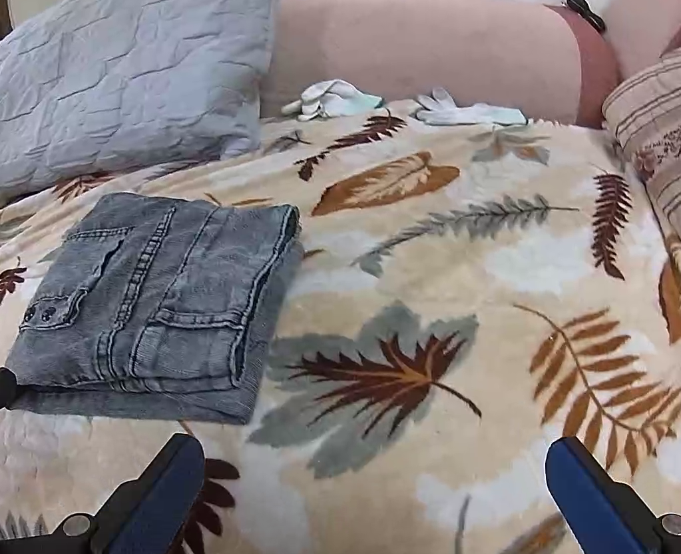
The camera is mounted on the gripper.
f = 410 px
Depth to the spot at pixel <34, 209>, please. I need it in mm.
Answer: 494 millimetres
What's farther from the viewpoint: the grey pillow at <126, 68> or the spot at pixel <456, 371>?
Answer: the grey pillow at <126, 68>
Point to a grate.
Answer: not visible
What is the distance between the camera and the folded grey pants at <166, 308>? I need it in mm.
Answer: 253 millimetres
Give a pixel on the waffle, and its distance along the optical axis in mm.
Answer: not in the image
